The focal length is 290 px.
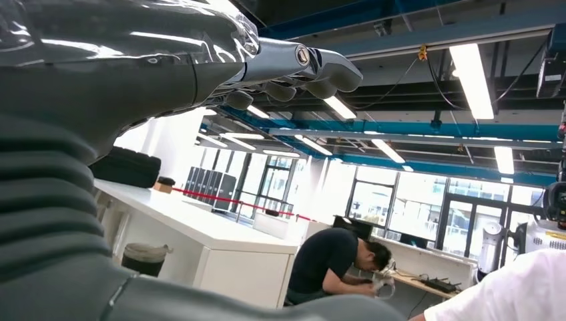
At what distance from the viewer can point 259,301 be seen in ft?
1.628

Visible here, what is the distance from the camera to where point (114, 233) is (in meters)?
0.978
